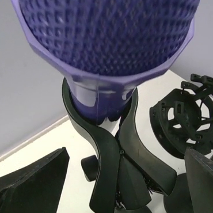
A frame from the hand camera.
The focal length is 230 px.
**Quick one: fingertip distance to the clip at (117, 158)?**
1.8 centimeters away.

